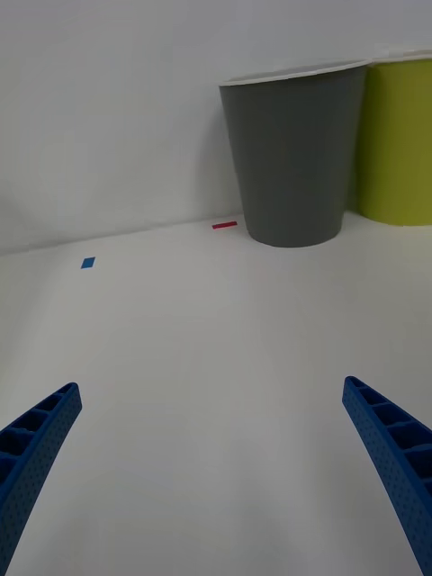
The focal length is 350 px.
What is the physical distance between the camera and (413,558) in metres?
0.20

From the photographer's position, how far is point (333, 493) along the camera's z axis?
0.23 m

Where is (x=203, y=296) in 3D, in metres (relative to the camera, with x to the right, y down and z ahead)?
(-0.014, 0.009, 0.457)

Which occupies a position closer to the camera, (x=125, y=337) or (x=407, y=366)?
(x=407, y=366)

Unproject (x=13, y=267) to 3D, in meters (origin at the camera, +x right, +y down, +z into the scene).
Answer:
(-0.352, -0.039, 0.613)

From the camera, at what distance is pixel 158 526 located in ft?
0.75

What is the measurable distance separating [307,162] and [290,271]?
0.14 m

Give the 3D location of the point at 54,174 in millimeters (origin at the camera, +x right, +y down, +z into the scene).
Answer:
(-275, -199, 604)

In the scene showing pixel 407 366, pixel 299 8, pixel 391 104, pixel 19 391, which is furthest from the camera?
pixel 299 8

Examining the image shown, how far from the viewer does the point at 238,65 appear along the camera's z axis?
55.2 centimetres

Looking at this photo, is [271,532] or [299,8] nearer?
[271,532]

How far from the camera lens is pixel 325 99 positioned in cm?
41.5

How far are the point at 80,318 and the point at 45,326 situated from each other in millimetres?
44

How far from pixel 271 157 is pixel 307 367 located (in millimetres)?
284

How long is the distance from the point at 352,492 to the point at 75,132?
60.8cm

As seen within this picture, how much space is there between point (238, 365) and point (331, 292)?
16.2 centimetres

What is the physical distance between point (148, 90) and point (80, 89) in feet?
0.34

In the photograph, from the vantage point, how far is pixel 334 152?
462 mm

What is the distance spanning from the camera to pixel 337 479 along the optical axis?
0.788ft

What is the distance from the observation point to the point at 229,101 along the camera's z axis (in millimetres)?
461

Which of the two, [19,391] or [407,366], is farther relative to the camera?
[19,391]

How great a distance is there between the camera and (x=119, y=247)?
625 mm

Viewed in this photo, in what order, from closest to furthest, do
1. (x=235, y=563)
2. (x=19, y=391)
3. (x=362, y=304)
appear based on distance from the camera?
(x=235, y=563)
(x=19, y=391)
(x=362, y=304)
